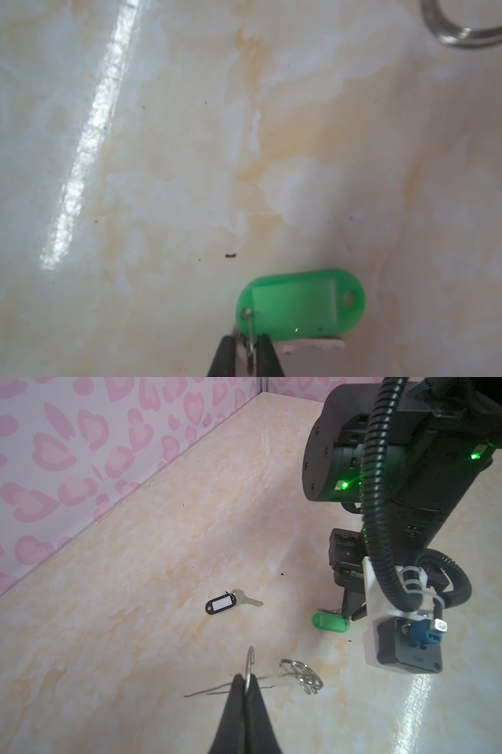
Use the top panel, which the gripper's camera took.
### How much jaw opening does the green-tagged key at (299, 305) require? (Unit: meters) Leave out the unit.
0.023

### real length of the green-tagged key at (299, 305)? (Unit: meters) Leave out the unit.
0.049

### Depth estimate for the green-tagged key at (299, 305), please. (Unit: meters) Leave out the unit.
0.099

